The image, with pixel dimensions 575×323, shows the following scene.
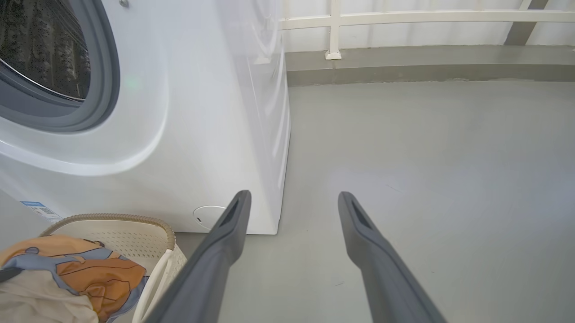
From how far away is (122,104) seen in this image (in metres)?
0.277

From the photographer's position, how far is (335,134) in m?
0.717

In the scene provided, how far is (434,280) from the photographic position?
0.378m

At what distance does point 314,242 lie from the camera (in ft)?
1.487

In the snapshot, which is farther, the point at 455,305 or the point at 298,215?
the point at 298,215

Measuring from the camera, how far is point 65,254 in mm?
286

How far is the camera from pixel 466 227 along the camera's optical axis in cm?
44.2

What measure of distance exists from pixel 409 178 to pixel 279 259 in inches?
14.82

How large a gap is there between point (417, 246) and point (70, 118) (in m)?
0.621

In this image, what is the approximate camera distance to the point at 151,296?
27.9 centimetres

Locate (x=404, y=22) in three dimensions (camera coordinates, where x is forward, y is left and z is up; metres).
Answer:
(0.884, -0.483, 0.557)

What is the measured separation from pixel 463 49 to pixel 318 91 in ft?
2.526

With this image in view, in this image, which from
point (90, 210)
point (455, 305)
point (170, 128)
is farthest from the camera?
point (90, 210)

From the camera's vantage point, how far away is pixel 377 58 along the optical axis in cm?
99.3

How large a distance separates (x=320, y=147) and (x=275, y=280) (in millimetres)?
393

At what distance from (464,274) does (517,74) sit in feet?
3.420

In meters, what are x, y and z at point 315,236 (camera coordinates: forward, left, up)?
(0.462, -0.060, -0.164)

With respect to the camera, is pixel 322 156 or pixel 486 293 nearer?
pixel 486 293

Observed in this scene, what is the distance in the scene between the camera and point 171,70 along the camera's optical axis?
8.70 inches

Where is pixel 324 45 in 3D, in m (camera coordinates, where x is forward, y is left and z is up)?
(0.964, -0.166, 0.499)

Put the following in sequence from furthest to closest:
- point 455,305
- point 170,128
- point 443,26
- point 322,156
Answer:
point 443,26, point 322,156, point 455,305, point 170,128

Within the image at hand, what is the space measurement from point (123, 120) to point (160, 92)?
87mm

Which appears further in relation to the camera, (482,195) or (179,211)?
(482,195)
